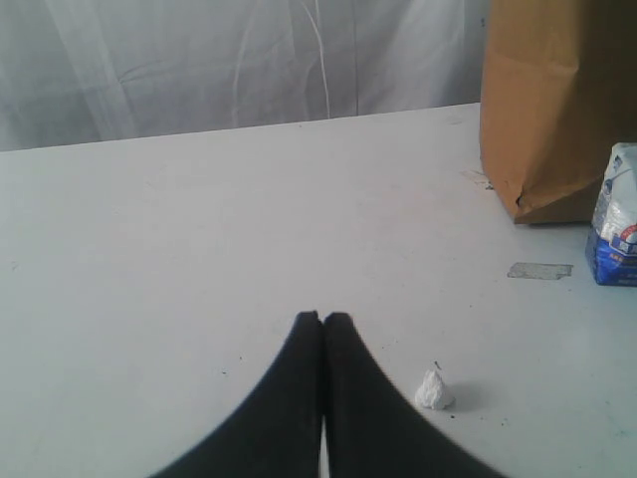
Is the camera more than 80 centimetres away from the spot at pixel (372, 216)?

no

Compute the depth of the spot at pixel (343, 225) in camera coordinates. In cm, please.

47.4 centimetres

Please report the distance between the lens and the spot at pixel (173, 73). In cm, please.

75.2 centimetres

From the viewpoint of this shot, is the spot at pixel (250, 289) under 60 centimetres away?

yes

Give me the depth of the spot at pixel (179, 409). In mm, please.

305 millimetres

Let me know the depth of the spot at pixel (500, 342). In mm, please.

335 millimetres

